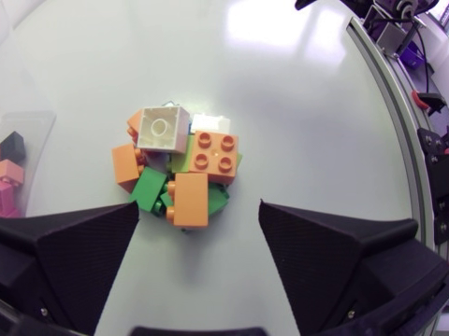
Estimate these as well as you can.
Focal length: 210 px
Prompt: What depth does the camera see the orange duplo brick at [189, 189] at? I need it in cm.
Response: 12.2 cm

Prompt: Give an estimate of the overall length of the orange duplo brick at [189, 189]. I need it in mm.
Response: 33 mm

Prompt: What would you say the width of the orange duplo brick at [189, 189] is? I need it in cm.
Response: 2.0 cm

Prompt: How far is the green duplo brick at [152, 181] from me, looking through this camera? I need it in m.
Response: 0.155 m

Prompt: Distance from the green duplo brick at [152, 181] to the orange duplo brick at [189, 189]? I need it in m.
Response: 0.044 m

